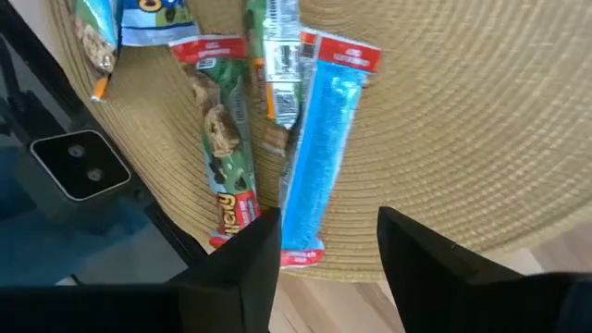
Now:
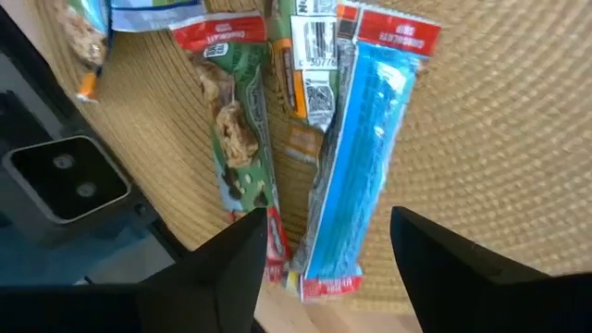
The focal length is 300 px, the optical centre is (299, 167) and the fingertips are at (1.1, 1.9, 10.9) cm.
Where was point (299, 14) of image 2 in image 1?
[269, 39]
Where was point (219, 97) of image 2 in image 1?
[208, 101]
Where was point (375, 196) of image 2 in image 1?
[331, 182]
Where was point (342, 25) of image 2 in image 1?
[305, 47]
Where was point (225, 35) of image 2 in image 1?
[213, 51]
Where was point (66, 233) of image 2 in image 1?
[78, 210]
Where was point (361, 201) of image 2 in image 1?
[319, 186]
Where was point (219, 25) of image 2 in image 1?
[209, 43]
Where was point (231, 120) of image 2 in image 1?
[217, 119]
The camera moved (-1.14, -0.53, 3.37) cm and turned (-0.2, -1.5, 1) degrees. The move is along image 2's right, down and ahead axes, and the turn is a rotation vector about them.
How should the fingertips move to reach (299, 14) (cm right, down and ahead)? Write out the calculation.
Match in image 1: (269, 39)
Lens distortion: small
With the camera's turn undone = (269, 39) rotated by (0.2, 1.5, -1) degrees = (275, 39)
Shift in y = 39 - 14 = 25 px
Pixels from centre = 39 - 167 = -128 px
Depth = (focal length * move down - pixels from centre * move ahead) / shift = (300 * (-0.53) - (-128) * 3.37) / 25 = (-159 - (-431.36)) / 25 = 272.36 / 25 = 10.9 cm
Right of the camera = (x - centre x) * depth / focal length = (299 - 299) * 10.9 / 300 = 0.0 cm
Down from the camera = (y - centre y) * depth / focal length = (14 - 167) * 10.9 / 300 = -5.6 cm
Offset = (right, down, depth) - fingertips = (0.0, -5.6, 10.9) - (1.1, 1.9, 10.9) = (-1.1, -7.5, 0.0) cm
Between the fingers? no
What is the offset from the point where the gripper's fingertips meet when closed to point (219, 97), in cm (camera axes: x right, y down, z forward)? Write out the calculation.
Match in image 1: (208, 101)
Lens distortion: small
With the camera's turn undone = (208, 101) rotated by (0.2, 1.5, -1) degrees = (215, 102)
Shift in y = 102 - 97 = 5 px, too small to triangulate
Estimated depth: about 12.9 cm
Right of the camera = (x - centre x) * depth / focal length = (219 - 299) * 12.9 / 300 = -3.4 cm
Down from the camera = (y - centre y) * depth / focal length = (97 - 167) * 12.9 / 300 = -3.0 cm
Offset = (right, down, depth) - fingertips = (-3.4, -3.0, 12.9) - (1.1, 1.9, 10.9) = (-4.5, -4.9, 2.0) cm
Between the fingers? no
